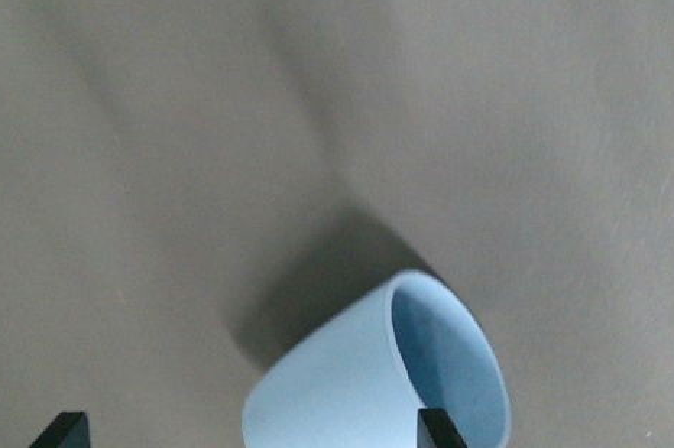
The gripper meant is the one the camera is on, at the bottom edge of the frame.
How much up-down offset separates the cup at (x=362, y=389) from the TCP's approach line in the tool frame?
up by 0.1 cm
Left/right offset of the cup at (x=362, y=389) with respect to the end effector?
a. right by 3.7 cm
b. left by 3.7 cm
a
Still short of the cup at (x=362, y=389) after the jaws advance 10 cm straight ahead?
a. Yes
b. No
b
